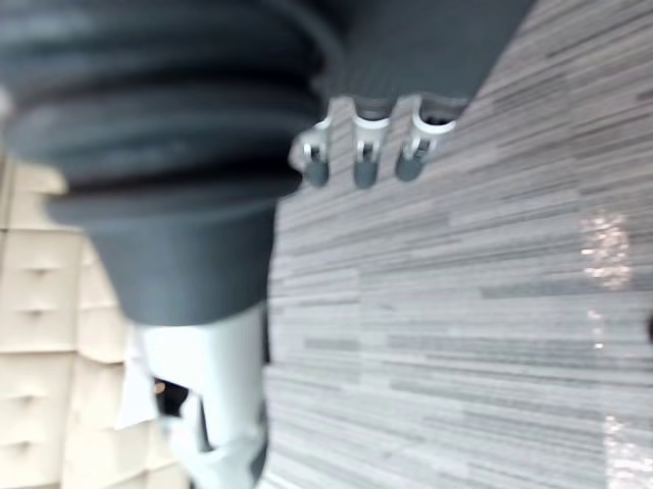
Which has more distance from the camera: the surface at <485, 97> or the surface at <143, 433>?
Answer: The surface at <143, 433>
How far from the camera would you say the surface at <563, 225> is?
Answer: About 20.2 inches
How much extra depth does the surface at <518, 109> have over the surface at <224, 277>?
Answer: About 18.3 inches
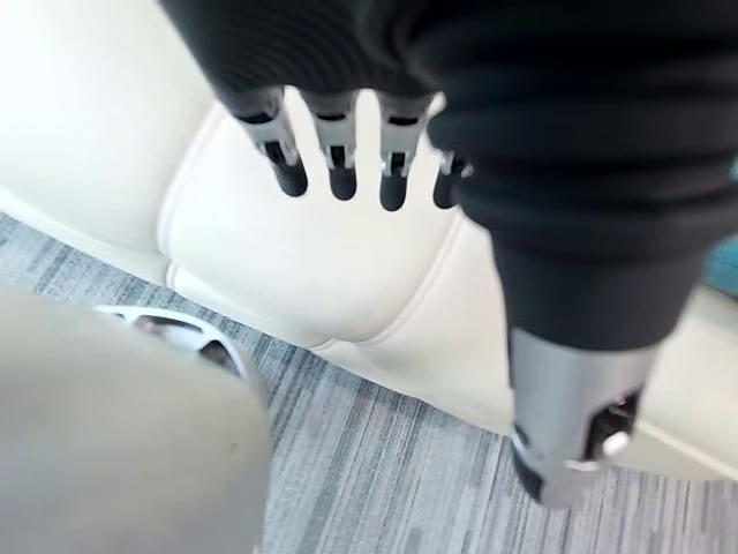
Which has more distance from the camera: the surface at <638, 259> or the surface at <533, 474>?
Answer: The surface at <533, 474>
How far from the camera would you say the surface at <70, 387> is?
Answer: About 3.8 inches
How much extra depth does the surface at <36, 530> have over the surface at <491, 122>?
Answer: About 2.1 inches
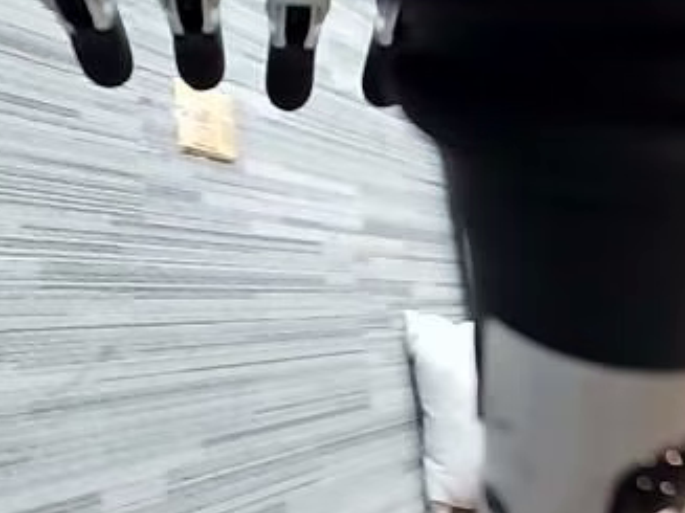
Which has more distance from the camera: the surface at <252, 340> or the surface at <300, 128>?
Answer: The surface at <300, 128>
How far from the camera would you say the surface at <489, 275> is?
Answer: About 7.2 inches
